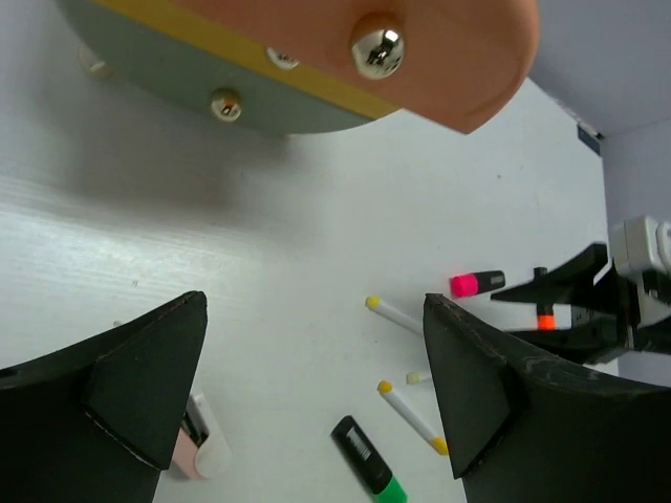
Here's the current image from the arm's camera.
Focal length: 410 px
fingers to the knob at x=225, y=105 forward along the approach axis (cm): 18
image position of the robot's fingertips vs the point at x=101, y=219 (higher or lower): lower
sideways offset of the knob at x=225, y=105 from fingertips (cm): 7 to the left
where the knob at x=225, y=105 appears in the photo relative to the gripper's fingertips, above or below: above
